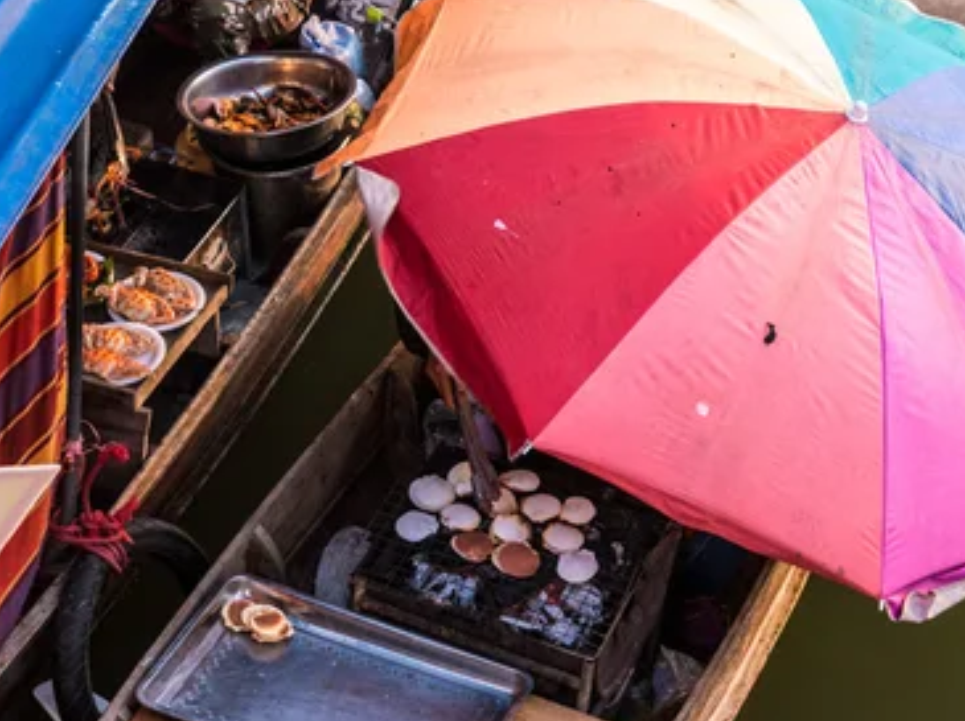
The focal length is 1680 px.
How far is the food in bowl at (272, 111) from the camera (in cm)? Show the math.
Edges: (204, 122), (323, 99)
Real size: about 37.6 cm
Size in pixels = sqrt((323 - 204)^2 + (122 - 99)^2) = 121 px
Distance = focal length * real size / size in pixels = 1680 * 37.6 / 121 = 522.0 cm
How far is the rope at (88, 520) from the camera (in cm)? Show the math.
Edges: (122, 443), (100, 561)
Real size: about 29.4 cm
Size in pixels = sqrt((122 - 100)^2 + (561 - 443)^2) = 120 px
Distance = focal length * real size / size in pixels = 1680 * 29.4 / 120 = 411.6 cm
